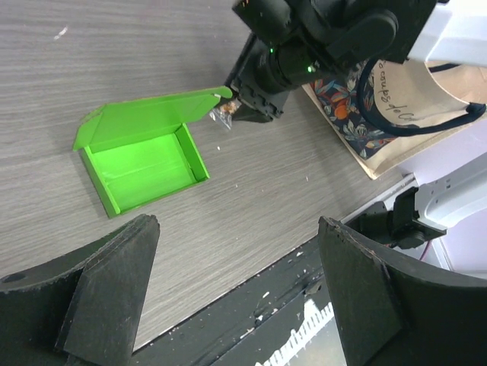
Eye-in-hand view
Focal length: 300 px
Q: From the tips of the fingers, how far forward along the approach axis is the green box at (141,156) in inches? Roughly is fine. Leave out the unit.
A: 7
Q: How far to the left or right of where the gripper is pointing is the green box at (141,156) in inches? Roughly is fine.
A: left 5
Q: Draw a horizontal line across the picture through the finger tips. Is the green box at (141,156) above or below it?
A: above
